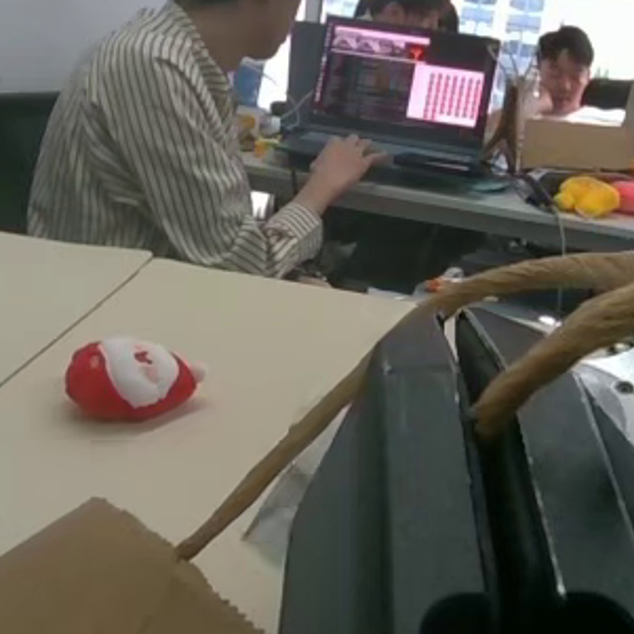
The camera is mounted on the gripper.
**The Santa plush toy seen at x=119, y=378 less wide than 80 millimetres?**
yes

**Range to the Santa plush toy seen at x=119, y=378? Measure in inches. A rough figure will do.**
roughly 20 inches

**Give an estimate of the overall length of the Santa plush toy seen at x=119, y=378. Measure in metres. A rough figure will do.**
roughly 0.09 metres

